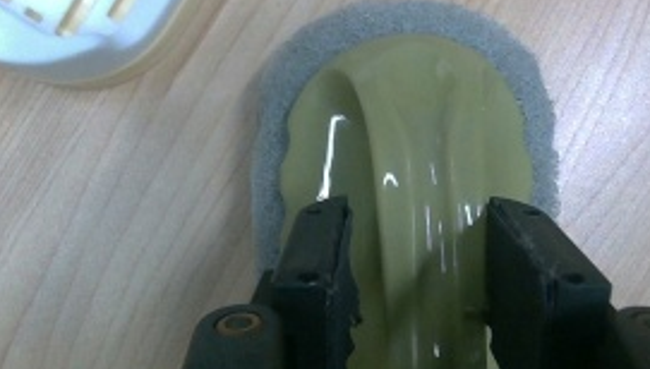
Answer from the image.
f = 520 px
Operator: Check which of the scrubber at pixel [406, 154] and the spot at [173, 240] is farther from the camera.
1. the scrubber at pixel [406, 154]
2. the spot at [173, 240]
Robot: 2
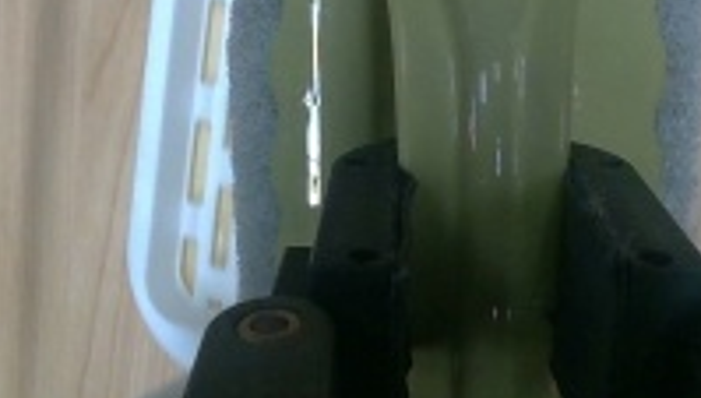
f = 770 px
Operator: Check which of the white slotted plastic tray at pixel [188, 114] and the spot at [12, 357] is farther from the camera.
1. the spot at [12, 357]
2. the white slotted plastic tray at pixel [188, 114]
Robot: 1
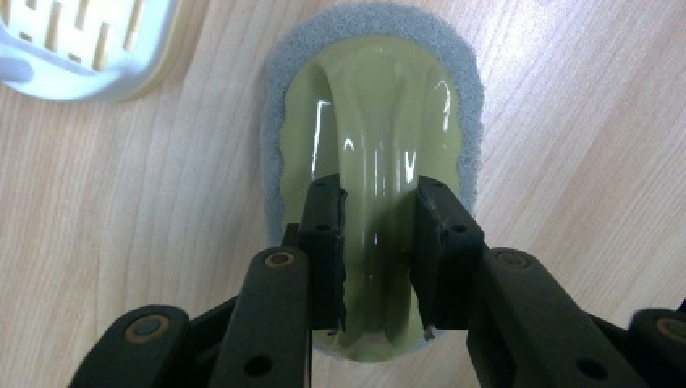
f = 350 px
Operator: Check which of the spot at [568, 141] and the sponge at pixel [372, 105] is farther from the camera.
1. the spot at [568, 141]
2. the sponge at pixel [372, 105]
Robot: 1
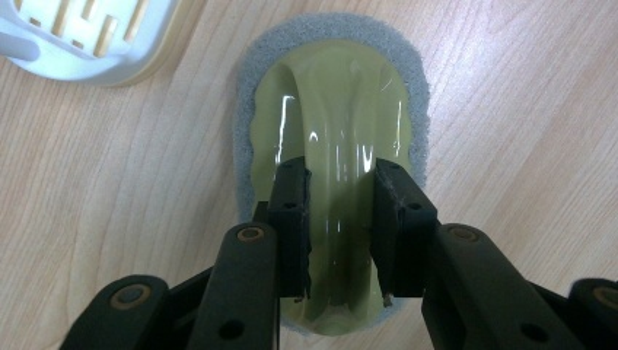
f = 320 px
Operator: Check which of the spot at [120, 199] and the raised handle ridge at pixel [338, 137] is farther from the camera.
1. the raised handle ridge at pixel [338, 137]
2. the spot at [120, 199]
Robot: 2
